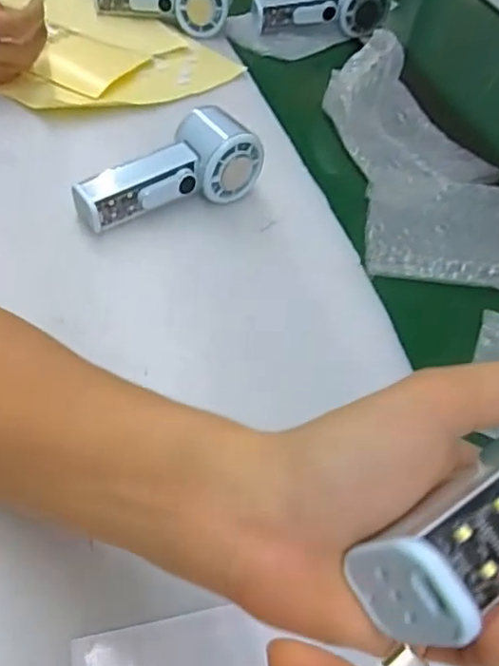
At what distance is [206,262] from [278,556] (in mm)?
358

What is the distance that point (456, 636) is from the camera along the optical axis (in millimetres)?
140

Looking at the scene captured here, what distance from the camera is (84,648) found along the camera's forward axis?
25.3cm

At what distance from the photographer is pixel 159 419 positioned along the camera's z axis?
0.198 m

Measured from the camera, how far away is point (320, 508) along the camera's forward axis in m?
0.163

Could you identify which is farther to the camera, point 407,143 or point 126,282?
point 407,143

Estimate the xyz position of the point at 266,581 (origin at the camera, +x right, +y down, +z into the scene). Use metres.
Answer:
(0.005, 0.076, 0.166)

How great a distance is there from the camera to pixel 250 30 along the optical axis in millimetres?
799

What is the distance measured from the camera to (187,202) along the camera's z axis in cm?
51.7

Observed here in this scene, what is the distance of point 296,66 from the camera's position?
0.785m

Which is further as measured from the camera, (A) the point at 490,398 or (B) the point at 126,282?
(B) the point at 126,282

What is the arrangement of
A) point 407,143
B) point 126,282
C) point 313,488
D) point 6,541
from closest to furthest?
point 313,488, point 6,541, point 126,282, point 407,143

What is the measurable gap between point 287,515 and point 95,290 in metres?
0.375

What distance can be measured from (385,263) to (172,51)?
0.385 m

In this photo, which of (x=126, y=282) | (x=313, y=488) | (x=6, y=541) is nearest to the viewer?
(x=313, y=488)

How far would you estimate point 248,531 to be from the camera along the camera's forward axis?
16.5 centimetres

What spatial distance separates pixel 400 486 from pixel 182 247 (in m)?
0.368

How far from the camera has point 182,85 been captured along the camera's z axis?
670 millimetres

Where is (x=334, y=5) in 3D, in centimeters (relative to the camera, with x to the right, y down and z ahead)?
(8.9, -37.5, 79.9)

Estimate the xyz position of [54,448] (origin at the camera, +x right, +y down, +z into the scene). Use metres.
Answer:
(-0.074, 0.045, 0.205)

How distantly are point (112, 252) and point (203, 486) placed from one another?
35.0 centimetres

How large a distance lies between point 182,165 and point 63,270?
12.9cm

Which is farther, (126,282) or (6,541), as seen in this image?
(126,282)
